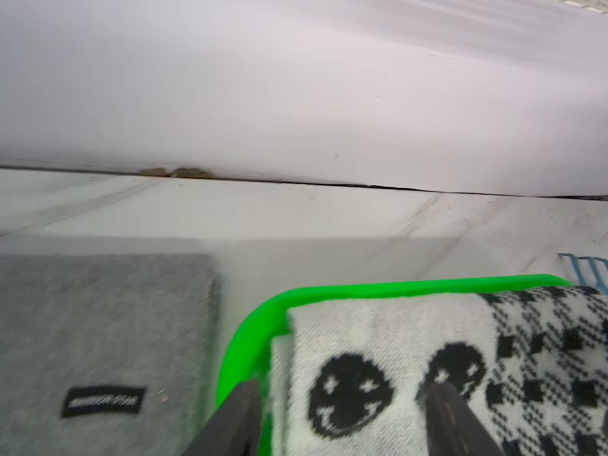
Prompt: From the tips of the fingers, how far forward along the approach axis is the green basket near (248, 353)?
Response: It's 4.6 in.

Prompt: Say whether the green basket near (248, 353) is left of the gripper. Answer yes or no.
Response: yes

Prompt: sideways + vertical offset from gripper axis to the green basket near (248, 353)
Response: Go 3.0 in left and 4.5 in down.

